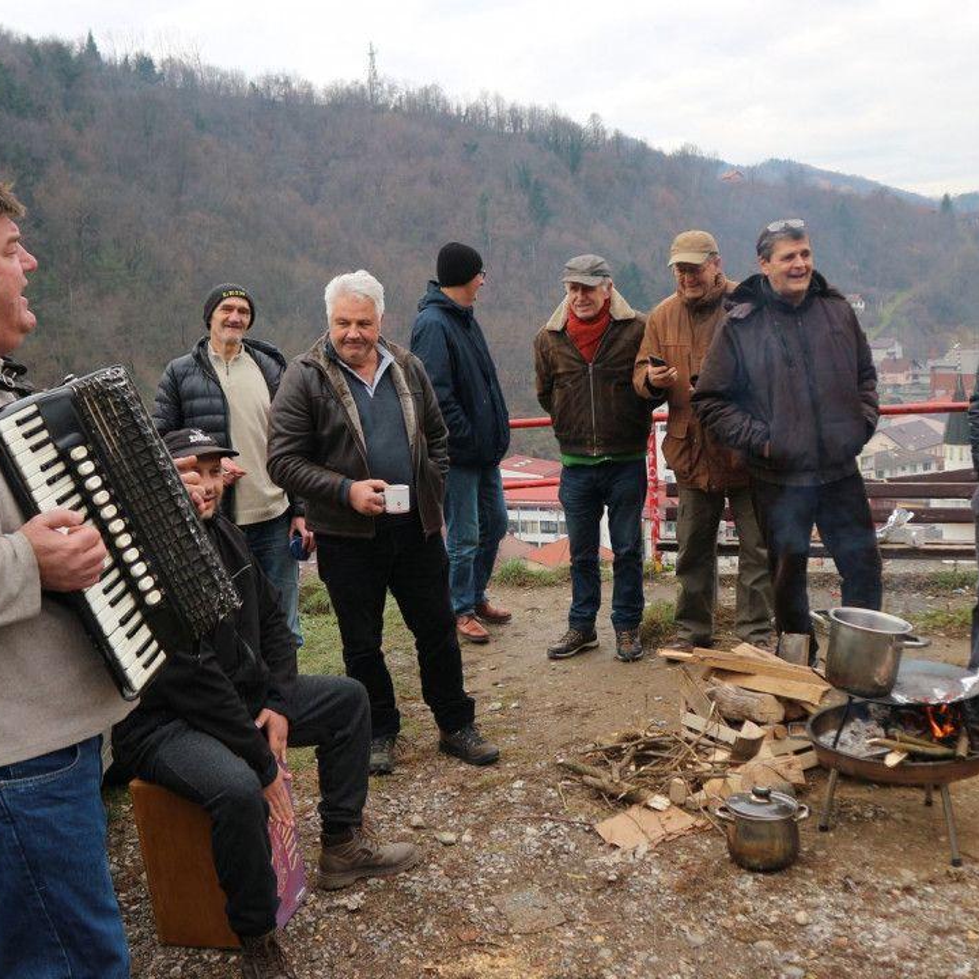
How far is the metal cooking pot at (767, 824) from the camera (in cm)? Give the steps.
Edge pixels: (715, 816), (808, 816)
Real size: about 31.9 cm
Size in pixels = 808 - 715 = 93 px
Focal length: about 1000 px
Distance = focal length * real size / size in pixels = 1000 * 31.9 / 93 = 343.0 cm
